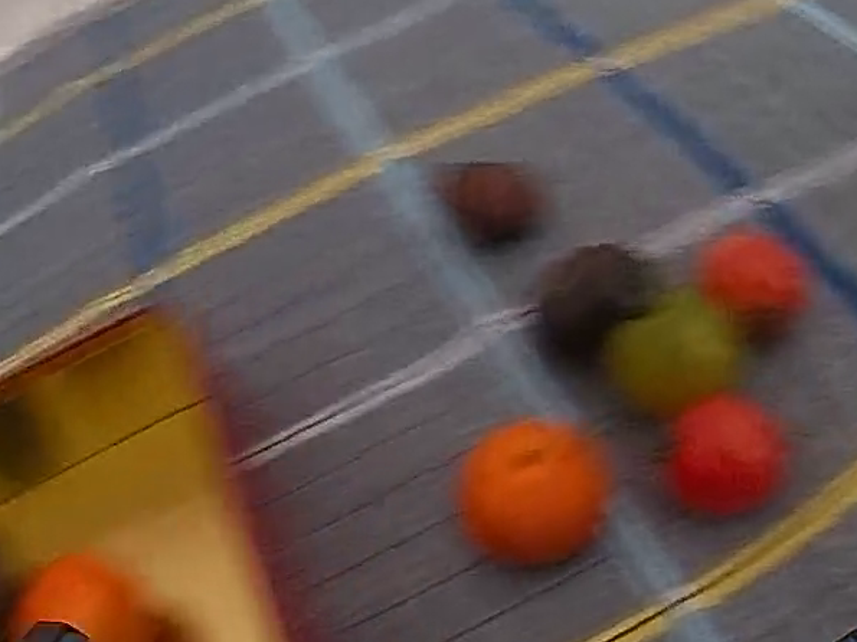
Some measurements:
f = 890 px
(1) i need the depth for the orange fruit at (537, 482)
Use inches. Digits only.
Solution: 8.5
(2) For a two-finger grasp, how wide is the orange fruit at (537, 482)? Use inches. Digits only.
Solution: 1.5
